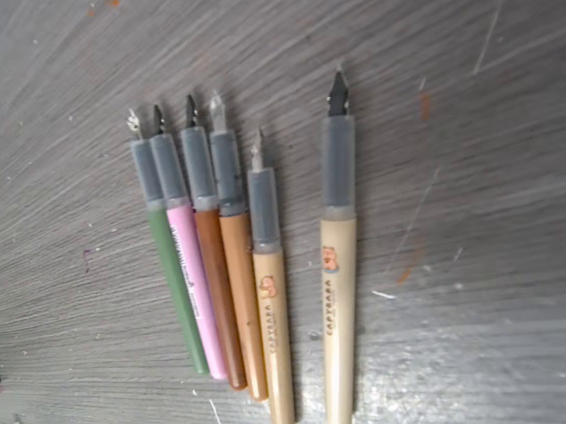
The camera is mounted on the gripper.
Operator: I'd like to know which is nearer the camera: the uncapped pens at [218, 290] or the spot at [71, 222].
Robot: uncapped pens at [218, 290]
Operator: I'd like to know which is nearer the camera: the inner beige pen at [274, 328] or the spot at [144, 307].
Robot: inner beige pen at [274, 328]
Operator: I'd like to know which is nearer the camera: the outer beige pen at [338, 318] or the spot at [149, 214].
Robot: outer beige pen at [338, 318]
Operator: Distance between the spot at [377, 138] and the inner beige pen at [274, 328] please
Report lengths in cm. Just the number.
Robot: 7.6
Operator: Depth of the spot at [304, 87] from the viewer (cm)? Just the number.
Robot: 13.6
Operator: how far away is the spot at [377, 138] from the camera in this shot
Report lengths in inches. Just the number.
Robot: 5.0
